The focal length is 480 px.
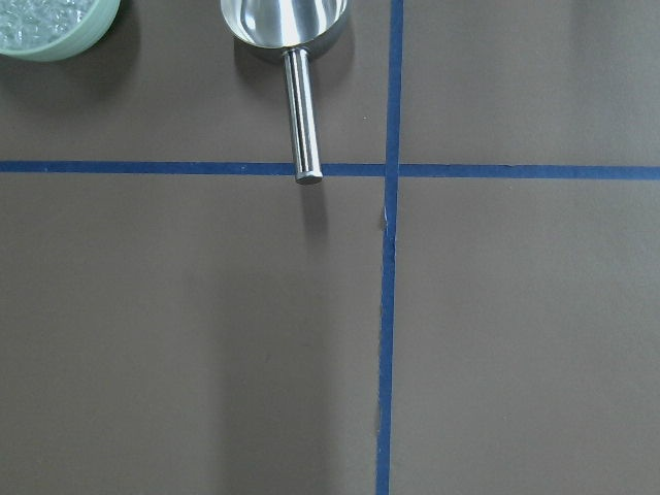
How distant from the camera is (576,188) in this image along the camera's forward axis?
0.361 metres

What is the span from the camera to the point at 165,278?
1.271 feet

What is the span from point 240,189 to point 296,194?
46 mm

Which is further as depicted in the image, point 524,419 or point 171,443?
point 171,443

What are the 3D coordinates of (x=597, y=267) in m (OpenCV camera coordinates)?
(0.200, 0.016, 0.358)

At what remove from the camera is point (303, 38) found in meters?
0.360

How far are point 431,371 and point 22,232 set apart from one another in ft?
1.165

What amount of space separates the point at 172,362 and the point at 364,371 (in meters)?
0.154

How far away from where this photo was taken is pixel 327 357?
37.3 cm

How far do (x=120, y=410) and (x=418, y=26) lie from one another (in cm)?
39.0

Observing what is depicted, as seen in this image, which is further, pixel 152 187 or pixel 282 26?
pixel 152 187

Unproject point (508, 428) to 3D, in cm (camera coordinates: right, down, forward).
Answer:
(13.4, 13.8, 35.9)

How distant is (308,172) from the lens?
317mm

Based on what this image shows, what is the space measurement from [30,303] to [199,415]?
0.559ft

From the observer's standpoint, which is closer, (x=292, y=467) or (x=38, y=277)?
(x=292, y=467)

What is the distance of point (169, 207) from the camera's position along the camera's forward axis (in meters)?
0.389

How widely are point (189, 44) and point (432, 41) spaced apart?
197 millimetres

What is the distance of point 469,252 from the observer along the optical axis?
1.202 ft

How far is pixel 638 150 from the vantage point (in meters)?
0.358

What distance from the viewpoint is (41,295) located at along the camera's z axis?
1.300 ft

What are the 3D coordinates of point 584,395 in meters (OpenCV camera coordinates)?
(0.189, 0.112, 0.356)
